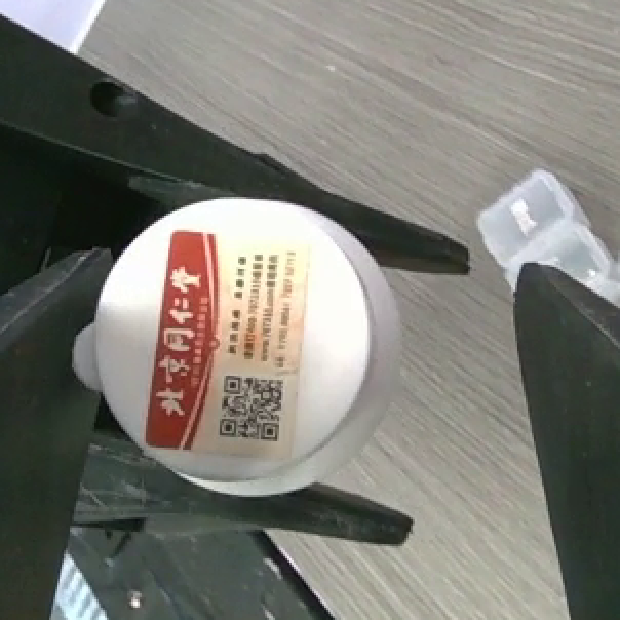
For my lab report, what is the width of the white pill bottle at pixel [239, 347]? 4.5 cm
